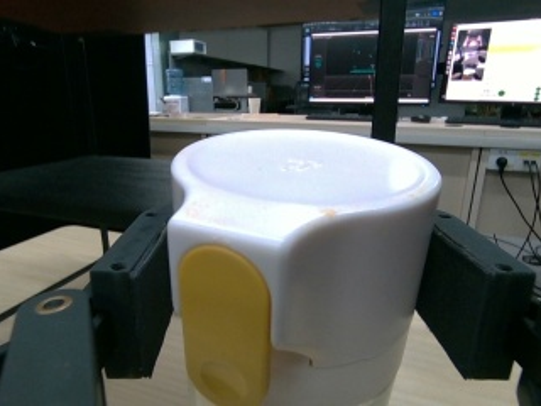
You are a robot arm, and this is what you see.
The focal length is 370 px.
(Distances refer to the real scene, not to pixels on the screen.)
Please compute the straight-line distance between the spot at 459,254 and the spot at 509,80. A rough figure will do. Answer: ~187 cm
Compare the depth of the spot at 12,252 and the spot at 509,80; which is closer to the camera? Answer: the spot at 12,252
From the camera, how far is the spot at 459,254? A rough figure will do. Answer: ~8 cm
